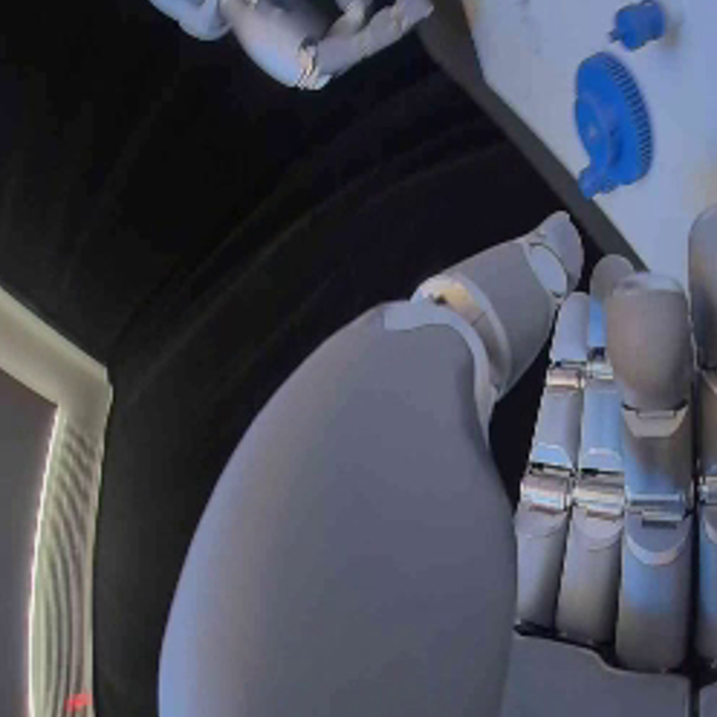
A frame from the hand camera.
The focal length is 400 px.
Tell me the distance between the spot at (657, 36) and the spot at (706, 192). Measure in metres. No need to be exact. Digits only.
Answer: 0.07
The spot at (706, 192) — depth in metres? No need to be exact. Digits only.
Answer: 0.12
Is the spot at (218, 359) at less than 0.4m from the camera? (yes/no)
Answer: No
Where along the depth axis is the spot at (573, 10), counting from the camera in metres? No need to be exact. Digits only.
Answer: 0.17
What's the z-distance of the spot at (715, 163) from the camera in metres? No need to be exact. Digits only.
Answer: 0.11
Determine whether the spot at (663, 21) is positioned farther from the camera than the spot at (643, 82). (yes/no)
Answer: No
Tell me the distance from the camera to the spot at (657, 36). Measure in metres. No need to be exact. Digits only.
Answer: 0.09
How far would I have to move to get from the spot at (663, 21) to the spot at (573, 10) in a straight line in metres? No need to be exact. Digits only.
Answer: 0.09
